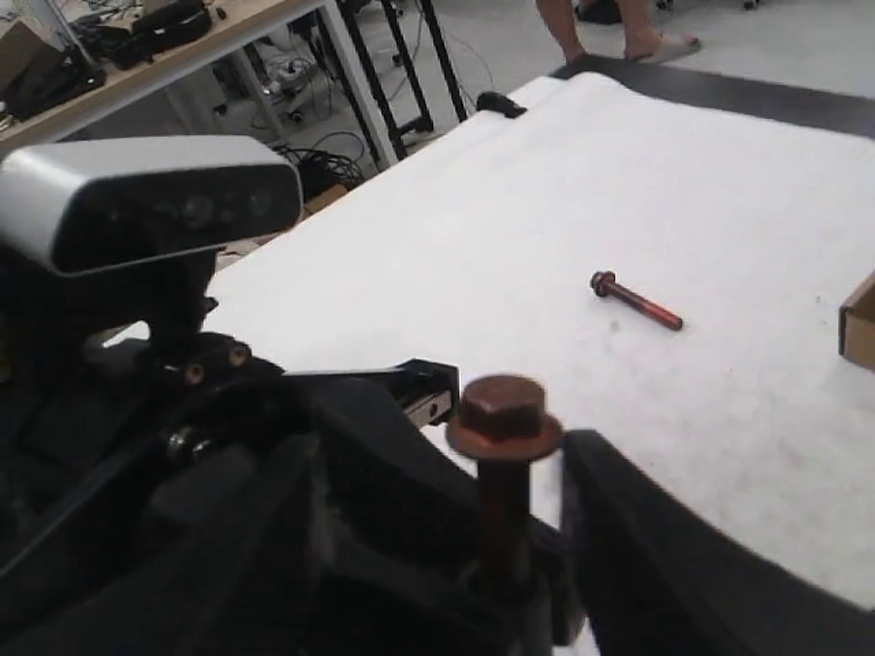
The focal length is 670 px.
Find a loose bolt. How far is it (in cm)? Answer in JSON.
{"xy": [636, 301], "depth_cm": 47.1}
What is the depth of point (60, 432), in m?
0.170
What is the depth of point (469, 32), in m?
3.362
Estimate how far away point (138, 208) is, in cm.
16.3
